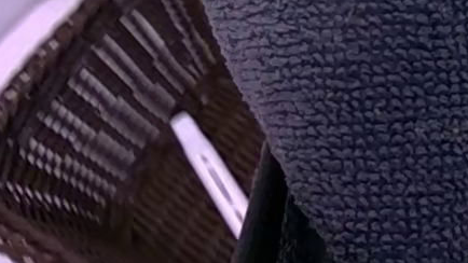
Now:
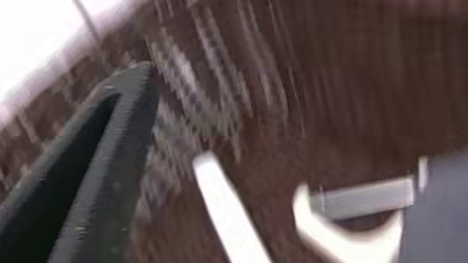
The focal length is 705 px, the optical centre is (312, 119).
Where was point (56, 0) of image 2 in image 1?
out of view
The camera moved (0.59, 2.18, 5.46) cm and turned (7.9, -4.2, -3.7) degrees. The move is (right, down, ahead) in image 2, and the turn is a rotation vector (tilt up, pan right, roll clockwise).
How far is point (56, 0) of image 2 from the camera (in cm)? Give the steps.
In image 1: out of view, so can't triangulate
Depth ≈ 55.2 cm
